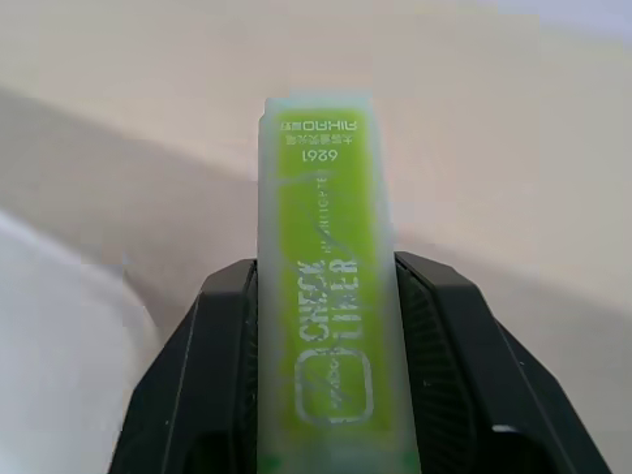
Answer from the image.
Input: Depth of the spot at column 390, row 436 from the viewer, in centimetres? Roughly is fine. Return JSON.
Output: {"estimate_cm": 7}
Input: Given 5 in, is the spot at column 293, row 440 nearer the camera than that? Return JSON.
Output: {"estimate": true}
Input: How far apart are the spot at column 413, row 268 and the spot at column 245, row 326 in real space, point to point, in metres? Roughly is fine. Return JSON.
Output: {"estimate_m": 0.03}
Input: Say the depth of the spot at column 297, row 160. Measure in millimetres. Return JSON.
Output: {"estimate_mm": 102}
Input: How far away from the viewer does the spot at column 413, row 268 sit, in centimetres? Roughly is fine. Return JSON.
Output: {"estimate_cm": 9}
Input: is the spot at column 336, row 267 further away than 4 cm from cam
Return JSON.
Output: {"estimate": true}
